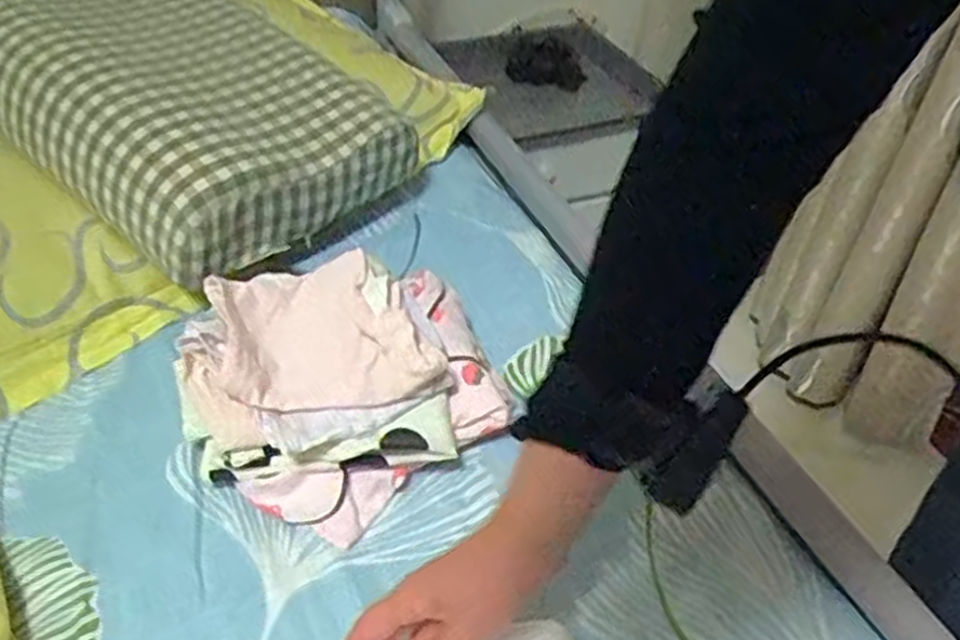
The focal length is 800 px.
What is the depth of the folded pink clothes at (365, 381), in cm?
64.4
